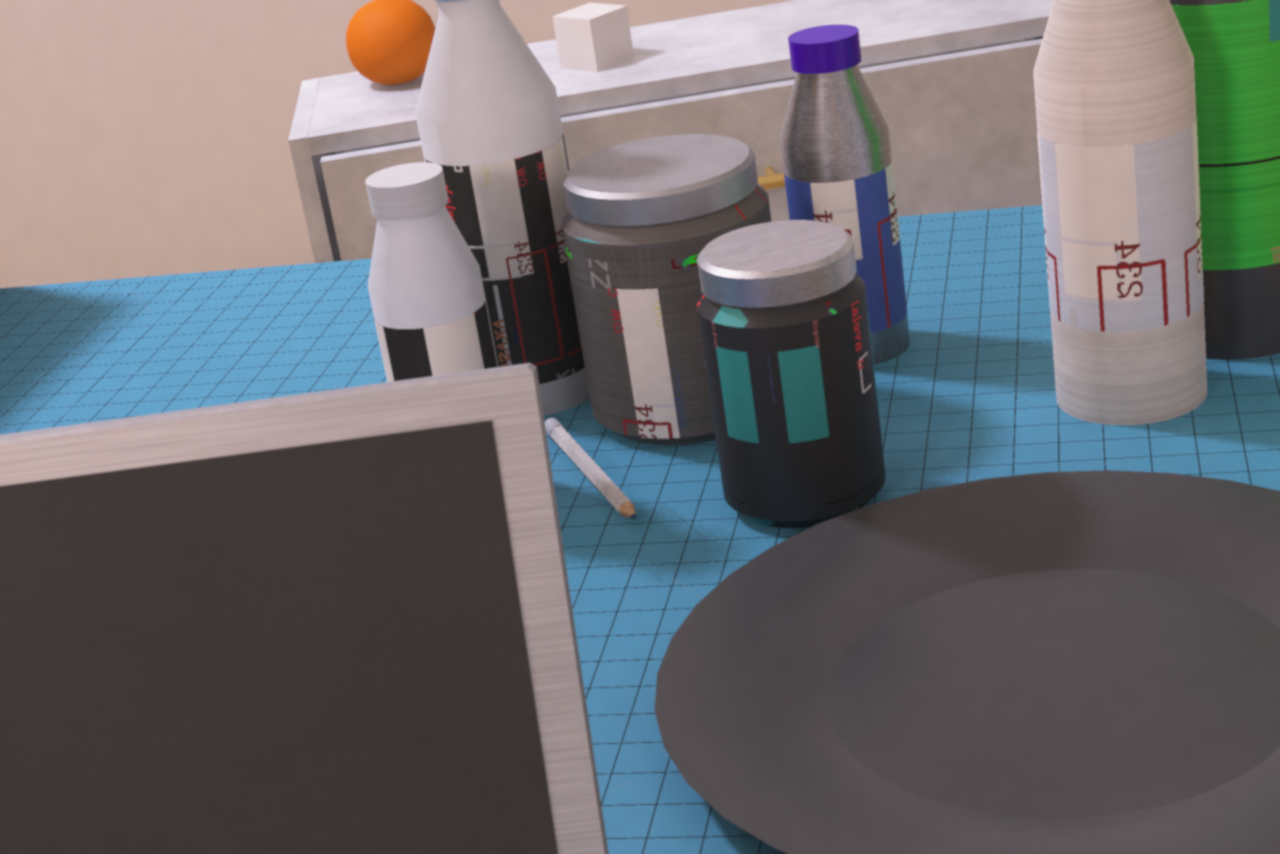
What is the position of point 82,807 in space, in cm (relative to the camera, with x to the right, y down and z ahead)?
(-10.9, 7.5, 42.0)

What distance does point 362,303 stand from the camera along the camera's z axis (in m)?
1.113

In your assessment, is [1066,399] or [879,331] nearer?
[1066,399]

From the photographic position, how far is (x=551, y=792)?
1.369ft

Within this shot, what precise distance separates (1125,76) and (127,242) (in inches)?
130.19

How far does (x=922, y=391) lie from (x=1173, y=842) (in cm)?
35.2

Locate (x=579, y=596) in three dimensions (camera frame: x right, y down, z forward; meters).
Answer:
(-0.022, 0.062, 0.783)

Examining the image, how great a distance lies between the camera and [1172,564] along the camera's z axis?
730 millimetres

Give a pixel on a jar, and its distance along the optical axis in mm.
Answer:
(652, 274), 856 mm

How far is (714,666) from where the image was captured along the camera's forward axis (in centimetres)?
69.8

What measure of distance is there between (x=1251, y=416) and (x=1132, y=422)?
0.046 metres

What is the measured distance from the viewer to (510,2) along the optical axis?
379.1cm

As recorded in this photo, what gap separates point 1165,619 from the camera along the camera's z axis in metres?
0.701

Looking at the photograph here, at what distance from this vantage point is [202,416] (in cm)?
40.8

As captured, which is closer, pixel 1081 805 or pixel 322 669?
pixel 322 669

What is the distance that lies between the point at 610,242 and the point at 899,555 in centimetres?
18.8

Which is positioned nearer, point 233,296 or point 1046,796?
point 1046,796

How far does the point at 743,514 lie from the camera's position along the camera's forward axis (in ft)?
2.662
